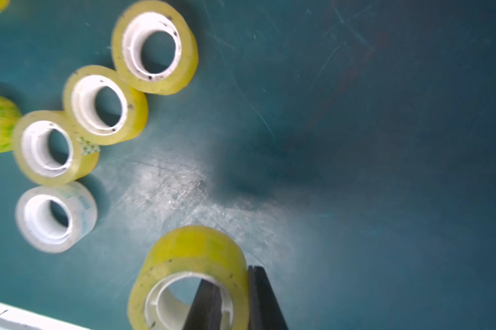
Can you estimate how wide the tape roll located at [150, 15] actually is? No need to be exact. roughly 51 mm
